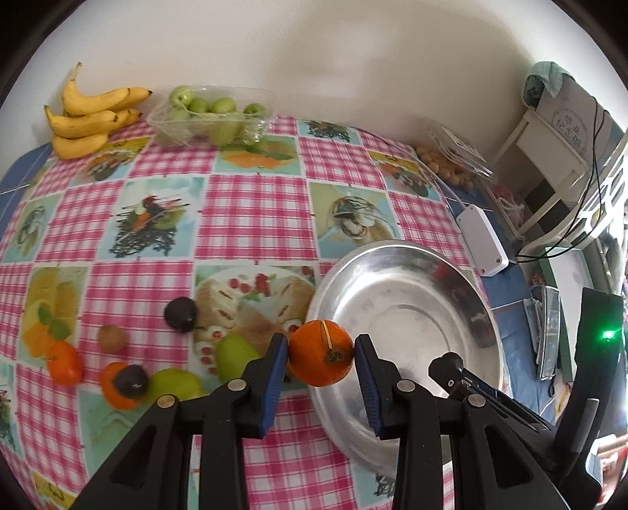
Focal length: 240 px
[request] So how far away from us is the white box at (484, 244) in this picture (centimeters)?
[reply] About 31 centimeters
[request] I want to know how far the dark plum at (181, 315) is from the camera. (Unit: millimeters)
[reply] About 163 millimeters
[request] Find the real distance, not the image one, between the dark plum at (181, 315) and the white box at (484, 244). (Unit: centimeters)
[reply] About 40 centimeters
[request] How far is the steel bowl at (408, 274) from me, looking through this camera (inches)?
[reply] About 10 inches
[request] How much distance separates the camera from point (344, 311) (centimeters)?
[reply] About 22 centimeters
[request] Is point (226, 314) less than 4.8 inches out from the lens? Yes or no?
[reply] No
